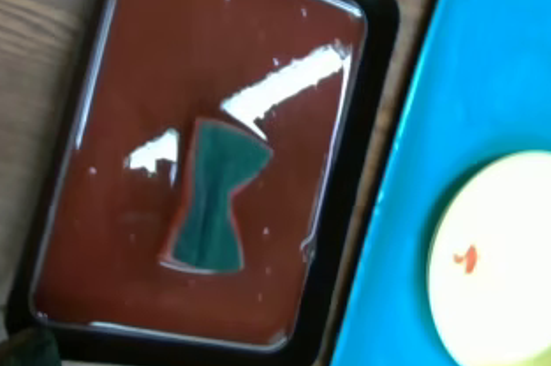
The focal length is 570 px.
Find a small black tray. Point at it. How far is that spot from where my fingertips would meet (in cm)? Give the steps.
Where the fingertips would meet: at (332, 360), depth ≈ 9.5 cm
Small black tray: at (87, 344), depth ≈ 35.0 cm
Forward = object depth − fingertip depth = 35.0 − 9.5 = 25.5 cm
Right of the fingertips ≈ -15.4 cm
Down from the fingertips ≈ 8.1 cm
Distance = √(forward² + right² + down²) = √(25.5² + (-15.4)² + 8.1²) = 30.9 cm
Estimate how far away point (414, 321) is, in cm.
44.1
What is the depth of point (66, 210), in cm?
34.6
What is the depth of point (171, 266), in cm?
37.1
